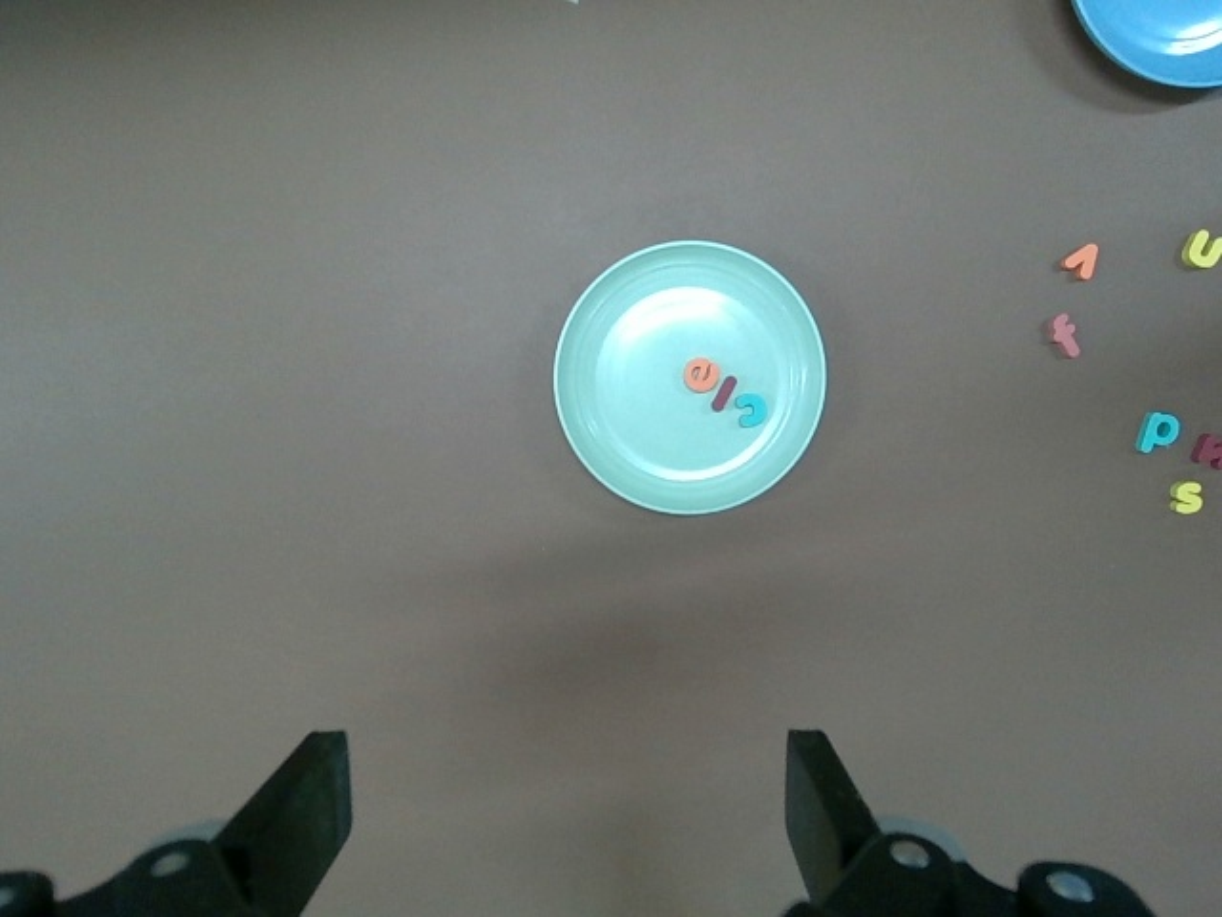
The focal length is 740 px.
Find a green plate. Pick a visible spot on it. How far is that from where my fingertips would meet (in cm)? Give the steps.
Where the fingertips would meet: at (570, 746), depth ~ 16.4 cm
Green plate: at (676, 304), depth ~ 54.7 cm
Ahead = object depth - fingertip depth = 54.7 - 16.4 = 38.3 cm
Right of the fingertips ~ 5.5 cm
Down from the fingertips ~ -18.2 cm
Straight-line distance = sqrt(ahead**2 + right**2 + down**2) = sqrt(38.3**2 + 5.5**2 + (-18.2)**2) = 42.8 cm
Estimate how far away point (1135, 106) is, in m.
0.534
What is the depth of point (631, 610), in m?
0.585
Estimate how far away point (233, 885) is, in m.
0.100
